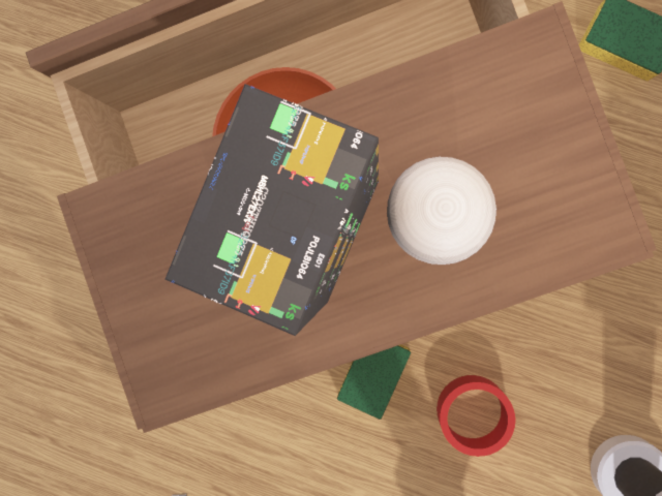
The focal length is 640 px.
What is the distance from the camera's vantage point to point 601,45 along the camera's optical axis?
0.817 m

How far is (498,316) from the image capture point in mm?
866

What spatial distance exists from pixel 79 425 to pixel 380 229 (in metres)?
0.670

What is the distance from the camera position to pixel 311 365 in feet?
1.439

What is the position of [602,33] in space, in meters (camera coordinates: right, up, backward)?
(0.343, 0.272, -0.817)

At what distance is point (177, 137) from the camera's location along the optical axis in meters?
0.592

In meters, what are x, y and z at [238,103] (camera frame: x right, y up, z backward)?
(-0.039, 0.060, -0.267)

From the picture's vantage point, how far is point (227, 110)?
1.832ft

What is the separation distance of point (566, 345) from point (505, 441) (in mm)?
154

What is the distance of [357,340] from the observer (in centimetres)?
43.6

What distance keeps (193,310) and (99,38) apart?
208 mm

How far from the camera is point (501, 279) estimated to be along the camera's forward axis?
42.9 cm

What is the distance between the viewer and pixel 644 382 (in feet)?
2.793

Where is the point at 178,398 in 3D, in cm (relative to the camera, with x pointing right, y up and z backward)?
(-10.7, -10.5, -44.5)

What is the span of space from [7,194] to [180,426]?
0.417 metres

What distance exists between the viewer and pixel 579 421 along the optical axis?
2.813 feet

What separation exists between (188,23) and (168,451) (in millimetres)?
631
